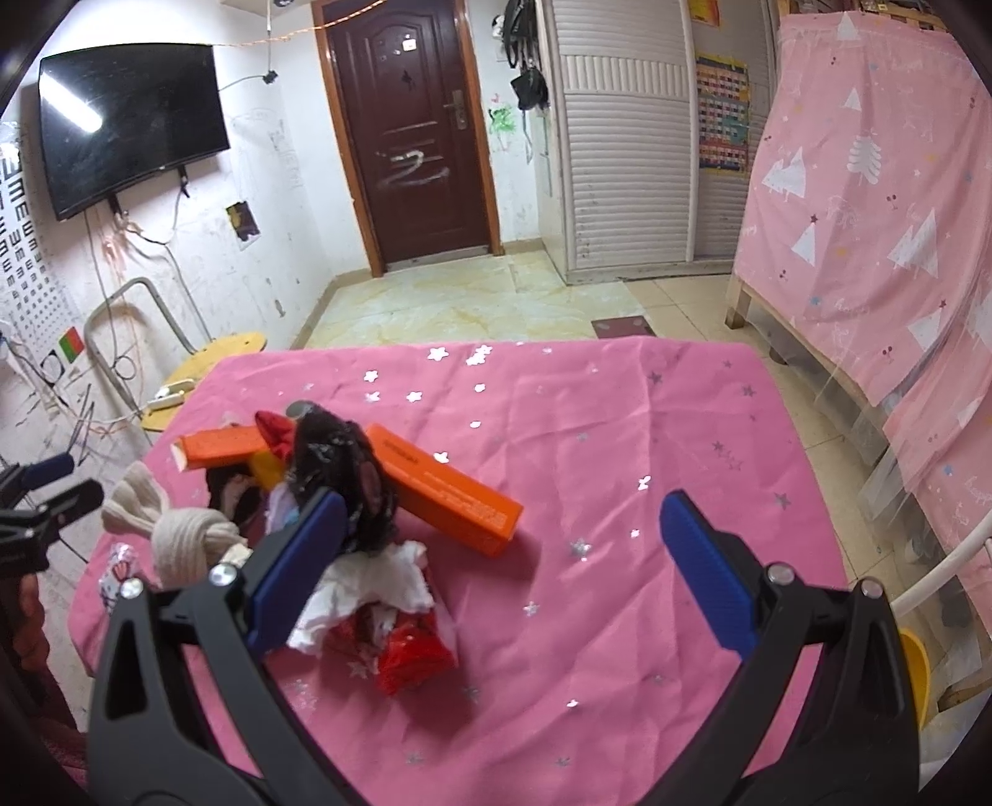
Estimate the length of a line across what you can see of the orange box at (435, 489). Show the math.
True span ≈ 3.0 cm
Edges: (419, 518), (448, 466)
Span in pixels = √((448 − 419)² + (518 − 466)²) = 60 px
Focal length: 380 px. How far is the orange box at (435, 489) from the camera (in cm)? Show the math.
Depth = focal length × true span ÷ span in pixels = 380 × 3.0 ÷ 60 = 19.0 cm
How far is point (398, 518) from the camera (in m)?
0.21
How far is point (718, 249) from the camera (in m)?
1.93
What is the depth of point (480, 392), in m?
0.28
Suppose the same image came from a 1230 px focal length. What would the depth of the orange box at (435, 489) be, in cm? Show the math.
Depth = focal length × true span ÷ span in pixels = 1230 × 3.0 ÷ 60 = 61.5 cm
